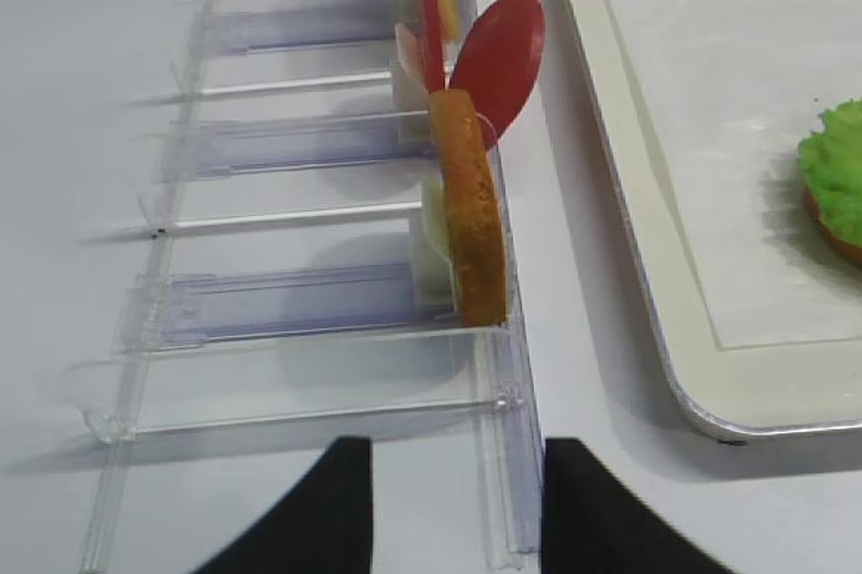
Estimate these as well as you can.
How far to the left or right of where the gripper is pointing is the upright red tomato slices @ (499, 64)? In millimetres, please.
23 mm right.
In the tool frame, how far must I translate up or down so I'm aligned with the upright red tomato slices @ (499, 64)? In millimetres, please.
57 mm up.
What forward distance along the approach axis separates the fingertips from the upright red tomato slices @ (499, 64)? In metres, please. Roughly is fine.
0.28 m.
